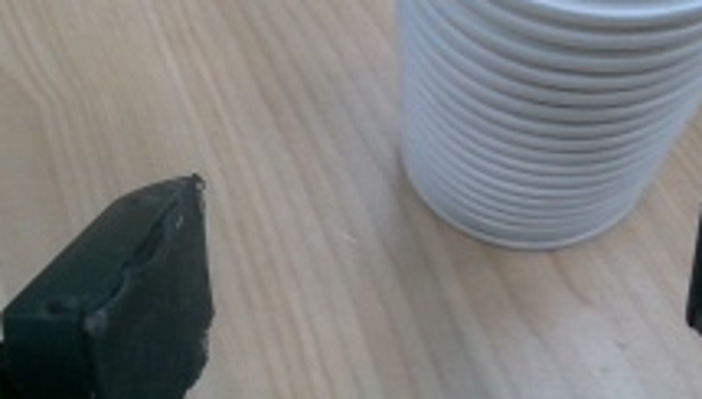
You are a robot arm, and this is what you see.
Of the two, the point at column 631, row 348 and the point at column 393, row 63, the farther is the point at column 393, row 63.
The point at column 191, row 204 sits 3.7 inches from the camera.
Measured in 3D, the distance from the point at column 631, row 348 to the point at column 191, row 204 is 5.0 inches.
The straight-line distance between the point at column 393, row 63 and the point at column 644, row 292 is 3.9 inches.
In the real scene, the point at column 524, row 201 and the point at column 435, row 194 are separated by 1.1 inches, point to point.
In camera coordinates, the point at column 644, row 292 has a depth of 7.1 inches.
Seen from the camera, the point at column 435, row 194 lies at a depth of 7.4 inches.
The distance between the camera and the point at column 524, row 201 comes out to 6.5 inches.
